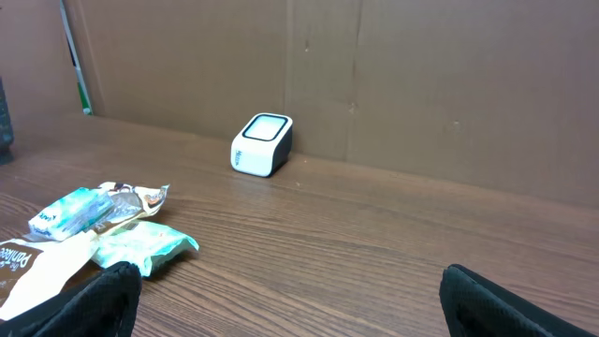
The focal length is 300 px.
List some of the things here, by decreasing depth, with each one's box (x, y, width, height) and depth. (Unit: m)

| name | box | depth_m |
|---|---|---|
| teal plastic wrapper | [29, 188, 84, 54] | 0.356 |
| teal plastic wrapper | [92, 221, 107, 56] | 0.343 |
| brown and white wrapper | [0, 183, 168, 138] | 0.301 |

